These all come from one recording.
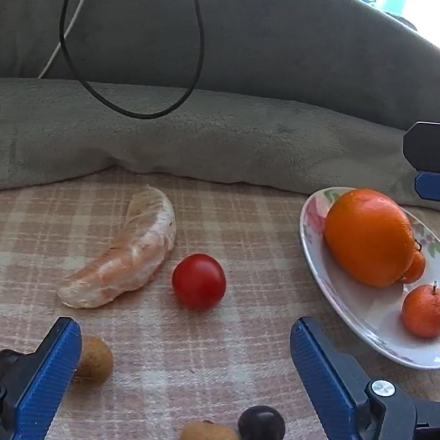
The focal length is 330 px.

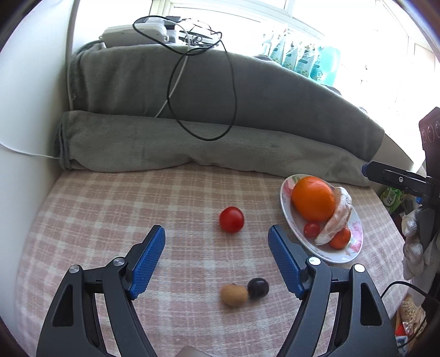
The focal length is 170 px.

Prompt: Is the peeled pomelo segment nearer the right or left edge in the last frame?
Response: Right.

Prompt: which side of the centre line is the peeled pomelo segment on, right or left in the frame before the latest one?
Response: Left.

